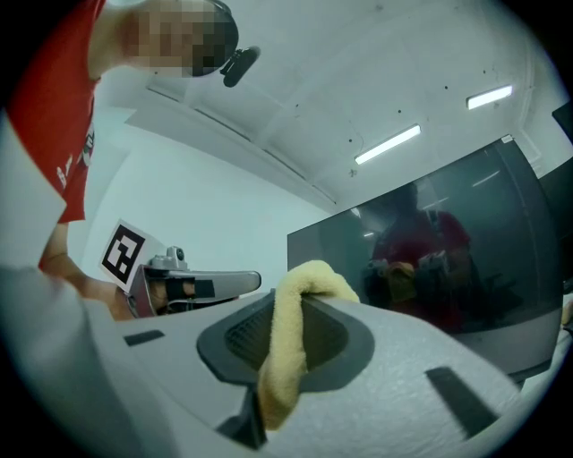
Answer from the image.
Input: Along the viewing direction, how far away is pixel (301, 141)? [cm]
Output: 246.4 centimeters or so.
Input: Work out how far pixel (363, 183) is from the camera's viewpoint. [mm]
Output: Somewhere near 3212 millimeters.
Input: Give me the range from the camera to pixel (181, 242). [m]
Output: It's 1.120 meters away.
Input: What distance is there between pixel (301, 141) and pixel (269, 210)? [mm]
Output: Around 1659 millimeters.
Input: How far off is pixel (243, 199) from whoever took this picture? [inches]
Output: Close to 69.4 inches.
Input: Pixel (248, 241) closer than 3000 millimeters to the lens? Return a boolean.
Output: true
